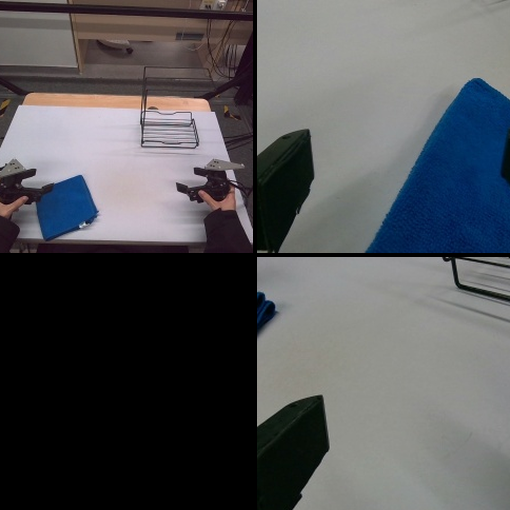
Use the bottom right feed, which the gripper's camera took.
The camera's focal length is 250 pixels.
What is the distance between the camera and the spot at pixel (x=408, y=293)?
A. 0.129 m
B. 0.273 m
B.
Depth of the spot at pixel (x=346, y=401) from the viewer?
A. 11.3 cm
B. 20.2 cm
B.
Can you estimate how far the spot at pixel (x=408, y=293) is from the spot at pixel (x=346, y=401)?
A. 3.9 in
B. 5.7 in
B.
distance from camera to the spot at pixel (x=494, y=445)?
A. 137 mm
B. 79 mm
A.
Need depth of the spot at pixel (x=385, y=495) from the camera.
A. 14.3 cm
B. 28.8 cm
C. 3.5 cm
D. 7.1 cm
A.
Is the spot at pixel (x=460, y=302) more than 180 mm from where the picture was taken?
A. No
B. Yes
B.
